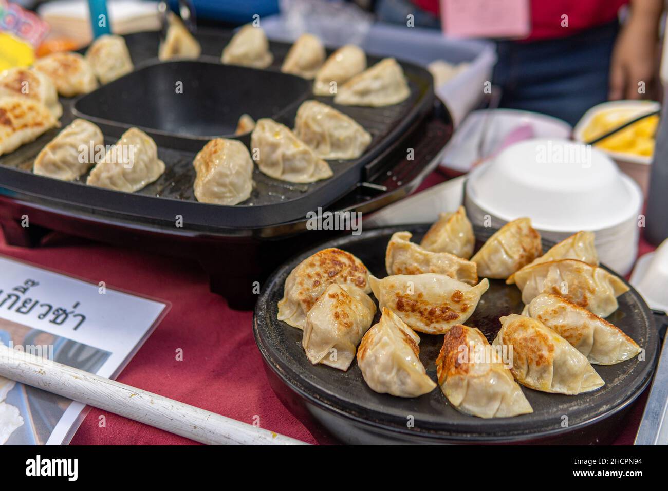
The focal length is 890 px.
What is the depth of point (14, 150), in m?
0.765
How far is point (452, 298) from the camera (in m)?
0.635
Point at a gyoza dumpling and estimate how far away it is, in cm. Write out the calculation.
Pixel: (427, 299)
Edges: (374, 294), (477, 304)
Size in the image = √((477 − 374)² + (304 − 294)²) = 103 px
Real size ≈ 7.4 cm
Distance = focal length × real size ÷ size in the image = 890 × 7.4 ÷ 103 = 63.9 cm
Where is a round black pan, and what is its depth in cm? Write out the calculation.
Pixel: (433, 409)
Edges: (260, 348), (641, 389)
Size in the image = √((641 − 260)² + (389 − 348)²) = 383 px
Real size ≈ 24.9 cm
Distance = focal length × real size ÷ size in the image = 890 × 24.9 ÷ 383 = 57.9 cm
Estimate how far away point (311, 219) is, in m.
0.688
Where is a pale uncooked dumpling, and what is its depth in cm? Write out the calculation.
Pixel: (583, 329)
Edges: (531, 301), (634, 356)
Size in the image = √((634 − 531)² + (356 − 301)²) = 117 px
Real size ≈ 8.0 cm
Distance = focal length × real size ÷ size in the image = 890 × 8.0 ÷ 117 = 60.9 cm
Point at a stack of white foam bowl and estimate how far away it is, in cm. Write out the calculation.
Pixel: (560, 196)
Edges: (474, 170), (641, 220)
Size in the image = √((641 − 474)² + (220 − 170)²) = 174 px
Real size ≈ 15.3 cm
Distance = focal length × real size ÷ size in the image = 890 × 15.3 ÷ 174 = 78.3 cm
